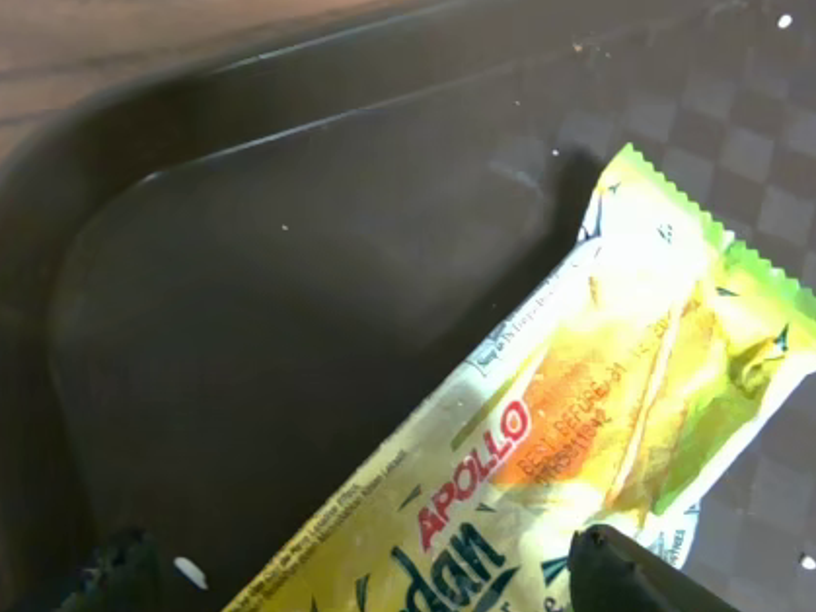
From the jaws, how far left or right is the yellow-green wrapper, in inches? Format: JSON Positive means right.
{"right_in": 1.7}

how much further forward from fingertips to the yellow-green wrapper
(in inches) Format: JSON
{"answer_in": 0.9}

